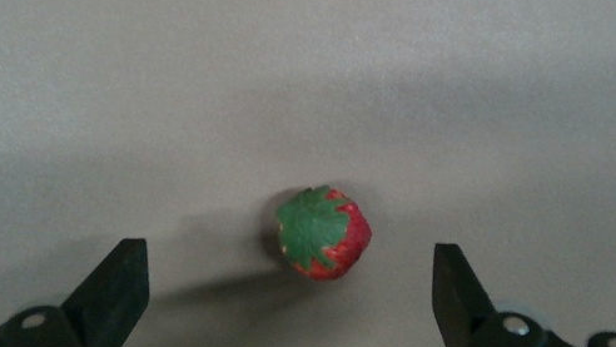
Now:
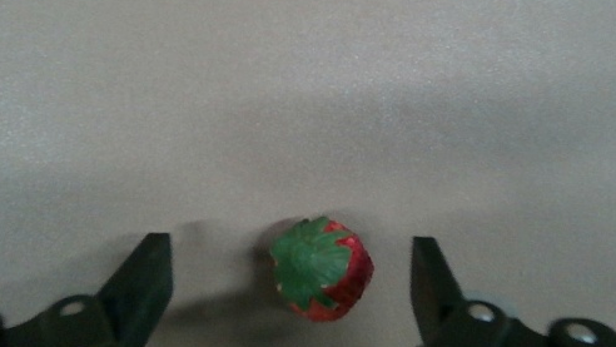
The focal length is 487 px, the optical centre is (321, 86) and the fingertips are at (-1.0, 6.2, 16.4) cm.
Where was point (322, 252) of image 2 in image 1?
[323, 217]
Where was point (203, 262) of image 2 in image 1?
[212, 229]
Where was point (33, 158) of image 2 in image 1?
[56, 131]
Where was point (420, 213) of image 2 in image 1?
[416, 184]
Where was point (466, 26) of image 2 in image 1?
[462, 9]
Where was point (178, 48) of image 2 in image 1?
[190, 29]
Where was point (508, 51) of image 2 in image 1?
[502, 33]
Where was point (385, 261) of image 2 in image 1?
[382, 227]
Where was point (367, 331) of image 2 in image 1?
[365, 291]
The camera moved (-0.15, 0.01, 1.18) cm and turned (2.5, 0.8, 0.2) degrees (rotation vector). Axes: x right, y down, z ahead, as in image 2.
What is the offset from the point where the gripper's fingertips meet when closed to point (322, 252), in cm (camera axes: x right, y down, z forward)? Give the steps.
In image 1: (323, 217)
Lens distortion: small
With the camera's turn undone = (323, 217) rotated by (-2.5, -0.8, -0.2) degrees = (317, 240)
Disparity in y = 240 - 252 = -12 px
Pixels from centre = 240 - 86 = 154 px
Depth = (focal length · move down - pixels from centre · move ahead) / disparity = (487 · 0.01 - 154 · 1.18) / (-12) = (4.87 - 181.72) / (-12) = -176.85 / (-12) = 14.7 cm
Right of the camera = (x - centre x) · depth / focal length = (322 - 321) · 14.7 / 487 = 0.0 cm
Down from the camera = (y - centre y) · depth / focal length = (252 - 86) · 14.7 / 487 = 5.0 cm
From the fingertips = (right, down, depth) - fingertips = (0.0, 5.0, 14.7) - (-1.0, 6.2, 16.4) = (1.0, -1.2, -1.7) cm
Between the fingers? maybe
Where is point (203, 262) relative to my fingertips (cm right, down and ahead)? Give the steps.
In image 1: (212, 229)
Lens distortion: small
With the camera's turn undone = (212, 229) rotated by (-2.5, -0.8, -0.2) degrees = (204, 253)
Disparity in y = 253 - 262 = -9 px, too small to triangulate
Estimated depth ≈ 16.3 cm
Right of the camera = (x - centre x) · depth / focal length = (203 - 321) · 16.3 / 487 = -3.9 cm
Down from the camera = (y - centre y) · depth / focal length = (262 - 86) · 16.3 / 487 = 5.9 cm
From the fingertips = (right, down, depth) - fingertips = (-3.9, 5.9, 16.3) - (-1.0, 6.2, 16.4) = (-2.9, -0.3, -0.1) cm
Between the fingers? maybe
